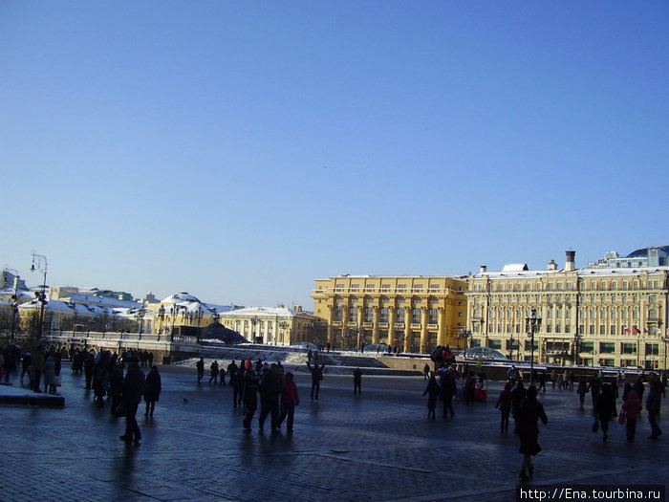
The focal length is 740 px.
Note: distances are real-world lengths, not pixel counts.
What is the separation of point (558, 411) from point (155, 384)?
17998 mm

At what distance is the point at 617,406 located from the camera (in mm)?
34969

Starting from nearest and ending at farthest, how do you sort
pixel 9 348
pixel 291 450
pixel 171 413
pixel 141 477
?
pixel 141 477 < pixel 291 450 < pixel 171 413 < pixel 9 348

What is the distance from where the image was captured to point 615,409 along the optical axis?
67.8 ft

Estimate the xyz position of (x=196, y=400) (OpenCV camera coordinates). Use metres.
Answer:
(-5.20, 5.61, 27.78)

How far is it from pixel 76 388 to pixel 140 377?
1664 cm

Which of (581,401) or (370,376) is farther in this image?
(370,376)

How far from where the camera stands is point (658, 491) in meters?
10.7

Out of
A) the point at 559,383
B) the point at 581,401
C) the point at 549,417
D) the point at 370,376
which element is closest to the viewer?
the point at 549,417

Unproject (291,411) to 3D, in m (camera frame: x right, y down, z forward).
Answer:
(-1.04, 3.85, 17.69)

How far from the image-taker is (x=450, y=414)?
25688 mm

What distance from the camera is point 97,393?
22.8 meters

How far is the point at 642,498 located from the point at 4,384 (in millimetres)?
22174

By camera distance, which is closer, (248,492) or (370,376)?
(248,492)

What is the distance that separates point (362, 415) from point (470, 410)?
6855 millimetres

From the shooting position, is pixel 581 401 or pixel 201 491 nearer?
pixel 201 491

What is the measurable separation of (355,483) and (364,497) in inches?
42.7

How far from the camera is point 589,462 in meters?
14.5

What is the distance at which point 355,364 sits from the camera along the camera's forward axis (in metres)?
75.1

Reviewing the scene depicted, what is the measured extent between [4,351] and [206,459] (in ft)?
107

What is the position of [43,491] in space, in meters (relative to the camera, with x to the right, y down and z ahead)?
(-3.64, 3.01, 9.23)

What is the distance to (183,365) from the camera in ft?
242

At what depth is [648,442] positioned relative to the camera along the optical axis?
1919 cm
